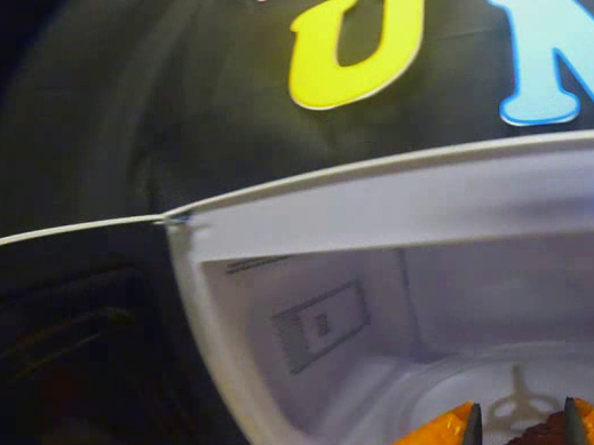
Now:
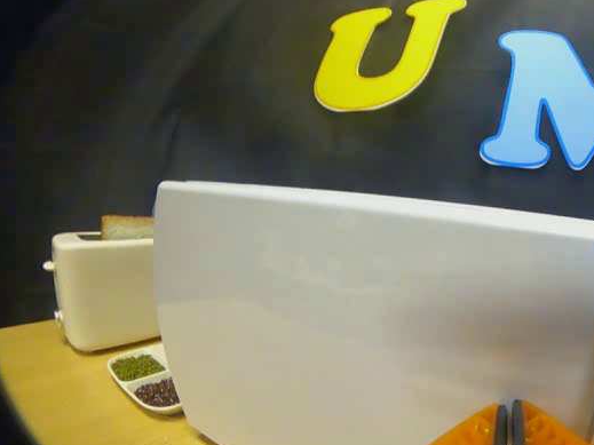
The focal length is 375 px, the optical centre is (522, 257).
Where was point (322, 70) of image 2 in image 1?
[294, 72]
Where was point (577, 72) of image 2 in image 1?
[581, 16]
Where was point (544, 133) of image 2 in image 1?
[566, 82]
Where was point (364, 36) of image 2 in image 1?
[332, 26]
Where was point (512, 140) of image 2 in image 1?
[533, 96]
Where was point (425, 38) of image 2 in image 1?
[403, 12]
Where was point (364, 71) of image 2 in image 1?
[344, 61]
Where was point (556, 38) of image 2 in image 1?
out of view
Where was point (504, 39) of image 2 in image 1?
out of view
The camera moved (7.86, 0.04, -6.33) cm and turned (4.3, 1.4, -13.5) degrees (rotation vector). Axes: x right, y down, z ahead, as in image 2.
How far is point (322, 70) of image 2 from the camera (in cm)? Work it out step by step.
Same point in image 1: (294, 72)
Lens distortion: too large to triangulate
Depth by eye ≈ 58.7 cm
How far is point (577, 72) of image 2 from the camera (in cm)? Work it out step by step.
Same point in image 1: (581, 16)
Lens distortion: too large to triangulate
Depth by eye ≈ 56.1 cm
